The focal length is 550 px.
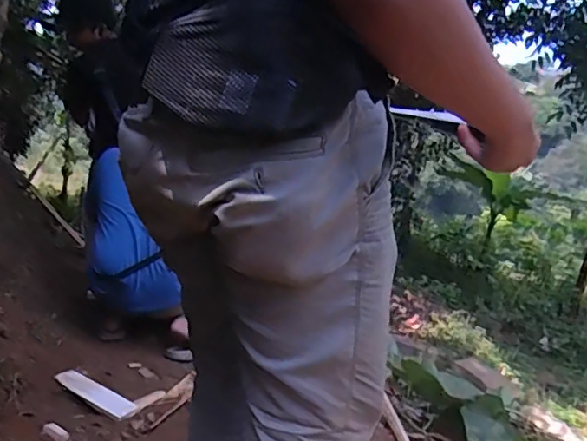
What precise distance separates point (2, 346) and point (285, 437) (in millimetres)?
1222

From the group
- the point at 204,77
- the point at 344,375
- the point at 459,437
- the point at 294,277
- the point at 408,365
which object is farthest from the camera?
the point at 408,365

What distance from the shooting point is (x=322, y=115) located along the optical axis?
58.0 cm

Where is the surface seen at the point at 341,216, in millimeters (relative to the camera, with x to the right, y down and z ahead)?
(53, -4, 610)

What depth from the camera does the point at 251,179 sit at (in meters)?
0.559

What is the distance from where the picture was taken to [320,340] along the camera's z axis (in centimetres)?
67.7

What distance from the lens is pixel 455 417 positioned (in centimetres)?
182.4

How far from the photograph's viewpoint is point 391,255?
2.267 feet

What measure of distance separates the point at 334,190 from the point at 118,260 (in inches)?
64.68

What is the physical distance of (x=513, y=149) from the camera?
24.87 inches

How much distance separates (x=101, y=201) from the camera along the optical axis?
7.202 feet

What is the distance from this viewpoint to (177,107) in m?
0.555

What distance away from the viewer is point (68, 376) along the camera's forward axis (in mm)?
1788

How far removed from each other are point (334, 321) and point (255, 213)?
0.615 ft

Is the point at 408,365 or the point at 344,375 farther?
the point at 408,365

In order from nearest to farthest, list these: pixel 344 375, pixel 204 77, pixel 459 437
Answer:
pixel 204 77
pixel 344 375
pixel 459 437

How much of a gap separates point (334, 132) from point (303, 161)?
5.4 centimetres

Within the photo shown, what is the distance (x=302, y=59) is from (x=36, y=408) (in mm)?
1438

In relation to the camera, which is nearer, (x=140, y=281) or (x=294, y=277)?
(x=294, y=277)

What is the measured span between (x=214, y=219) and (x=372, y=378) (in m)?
0.320

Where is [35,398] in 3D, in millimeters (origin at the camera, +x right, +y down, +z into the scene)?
(-755, 518, 1597)

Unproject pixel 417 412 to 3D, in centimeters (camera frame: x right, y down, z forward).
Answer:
(43.3, 67.1, 191.2)

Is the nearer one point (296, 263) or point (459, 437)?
point (296, 263)
